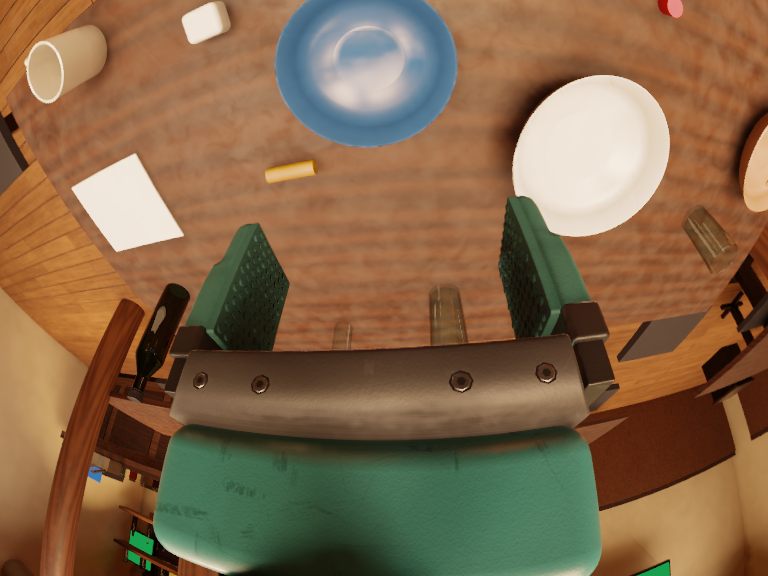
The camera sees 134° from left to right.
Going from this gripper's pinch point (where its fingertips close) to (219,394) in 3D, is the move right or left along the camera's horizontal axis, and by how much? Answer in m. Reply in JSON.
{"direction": "left", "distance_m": 0.038}

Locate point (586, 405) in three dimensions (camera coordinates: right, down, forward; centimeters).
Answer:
(4.0, 2.3, 5.3)

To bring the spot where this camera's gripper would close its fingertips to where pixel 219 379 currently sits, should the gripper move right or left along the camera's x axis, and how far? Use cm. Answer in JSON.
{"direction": "left", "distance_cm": 3.9}

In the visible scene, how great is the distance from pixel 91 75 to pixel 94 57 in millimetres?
32

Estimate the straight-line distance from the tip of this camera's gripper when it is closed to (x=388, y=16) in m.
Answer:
0.29

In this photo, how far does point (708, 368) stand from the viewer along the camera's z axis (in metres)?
2.70

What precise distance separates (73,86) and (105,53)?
6.5 cm

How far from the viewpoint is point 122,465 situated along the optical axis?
2317 mm

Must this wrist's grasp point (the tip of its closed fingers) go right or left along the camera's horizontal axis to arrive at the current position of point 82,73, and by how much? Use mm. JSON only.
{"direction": "left", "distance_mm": 387}

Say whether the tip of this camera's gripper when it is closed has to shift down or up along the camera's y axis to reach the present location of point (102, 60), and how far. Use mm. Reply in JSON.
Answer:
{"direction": "up", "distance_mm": 292}

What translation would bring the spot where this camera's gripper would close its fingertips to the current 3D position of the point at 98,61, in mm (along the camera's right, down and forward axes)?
(-383, -286, 110)

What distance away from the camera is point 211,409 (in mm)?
64

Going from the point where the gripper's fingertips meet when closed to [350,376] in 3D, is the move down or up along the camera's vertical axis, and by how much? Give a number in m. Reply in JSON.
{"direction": "down", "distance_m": 0.036}

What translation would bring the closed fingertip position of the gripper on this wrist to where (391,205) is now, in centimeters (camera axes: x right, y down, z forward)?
(1.1, -10.4, 34.2)

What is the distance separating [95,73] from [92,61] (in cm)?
3.4

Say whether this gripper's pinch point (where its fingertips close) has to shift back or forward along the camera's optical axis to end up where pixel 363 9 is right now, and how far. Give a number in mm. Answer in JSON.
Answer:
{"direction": "forward", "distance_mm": 122}

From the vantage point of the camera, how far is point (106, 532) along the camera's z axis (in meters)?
2.72

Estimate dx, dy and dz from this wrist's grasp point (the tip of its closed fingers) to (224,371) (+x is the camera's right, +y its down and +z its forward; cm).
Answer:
(-3.8, 3.8, -6.0)

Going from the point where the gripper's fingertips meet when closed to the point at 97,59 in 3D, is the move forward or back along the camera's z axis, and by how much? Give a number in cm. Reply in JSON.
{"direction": "forward", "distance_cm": 10.6}

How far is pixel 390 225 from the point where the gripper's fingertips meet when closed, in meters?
0.38
